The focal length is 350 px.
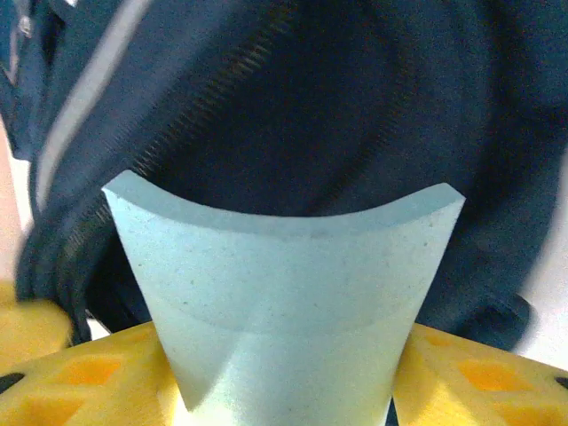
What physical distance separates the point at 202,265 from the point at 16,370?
45 millimetres

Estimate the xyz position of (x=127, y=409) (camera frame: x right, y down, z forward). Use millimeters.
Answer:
(-28, 36, 62)

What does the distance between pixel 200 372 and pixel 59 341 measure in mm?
65

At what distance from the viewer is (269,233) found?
51 millimetres

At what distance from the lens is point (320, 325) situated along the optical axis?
0.188ft

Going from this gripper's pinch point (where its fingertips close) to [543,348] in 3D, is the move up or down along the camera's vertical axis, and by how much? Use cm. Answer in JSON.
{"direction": "down", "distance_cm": 3.0}

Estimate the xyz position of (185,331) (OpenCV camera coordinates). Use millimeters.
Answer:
(-18, 22, 63)

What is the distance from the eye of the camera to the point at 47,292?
4.54 inches

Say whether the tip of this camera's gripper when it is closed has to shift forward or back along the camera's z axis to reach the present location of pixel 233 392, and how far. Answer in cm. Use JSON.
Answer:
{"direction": "back", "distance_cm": 2.8}

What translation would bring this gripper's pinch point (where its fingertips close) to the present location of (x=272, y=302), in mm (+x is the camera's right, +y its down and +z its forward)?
(-3, -20, -39)

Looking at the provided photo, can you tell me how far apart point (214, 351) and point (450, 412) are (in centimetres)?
4.3

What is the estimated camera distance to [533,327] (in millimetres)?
163

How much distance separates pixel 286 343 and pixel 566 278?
15.7 centimetres

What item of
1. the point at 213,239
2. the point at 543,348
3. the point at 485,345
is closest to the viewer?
the point at 213,239

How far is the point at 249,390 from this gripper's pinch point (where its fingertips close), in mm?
30

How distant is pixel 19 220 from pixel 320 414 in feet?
2.000

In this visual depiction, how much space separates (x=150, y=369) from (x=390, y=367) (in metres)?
0.051

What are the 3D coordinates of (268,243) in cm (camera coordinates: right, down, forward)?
(-0.2, 0.4, 5.1)

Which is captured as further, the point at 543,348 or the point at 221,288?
the point at 543,348

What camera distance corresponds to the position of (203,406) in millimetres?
72

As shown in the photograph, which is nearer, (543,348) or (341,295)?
(341,295)

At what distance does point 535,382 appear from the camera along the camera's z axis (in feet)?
0.204

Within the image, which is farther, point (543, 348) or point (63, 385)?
point (543, 348)

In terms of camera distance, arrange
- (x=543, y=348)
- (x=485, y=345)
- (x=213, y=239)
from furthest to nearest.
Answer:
(x=543, y=348) → (x=485, y=345) → (x=213, y=239)

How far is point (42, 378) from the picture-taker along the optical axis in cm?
6.3

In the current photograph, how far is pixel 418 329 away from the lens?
84 mm

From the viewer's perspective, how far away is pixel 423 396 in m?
0.072
